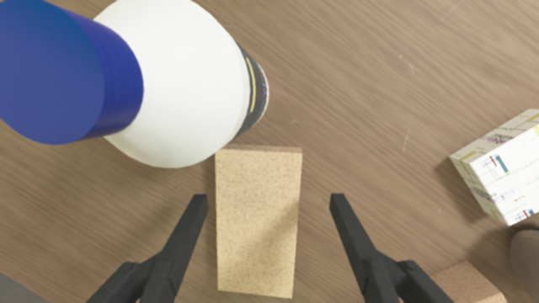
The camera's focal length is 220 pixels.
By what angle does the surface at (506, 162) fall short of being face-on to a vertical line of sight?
Roughly 0°
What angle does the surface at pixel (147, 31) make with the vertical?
Roughly 36°
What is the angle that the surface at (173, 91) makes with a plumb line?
Roughly 36°
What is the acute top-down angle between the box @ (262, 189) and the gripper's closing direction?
Roughly 88°
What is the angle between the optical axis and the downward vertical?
Roughly 14°
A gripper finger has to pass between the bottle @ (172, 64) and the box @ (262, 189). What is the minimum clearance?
Roughly 0.009 metres
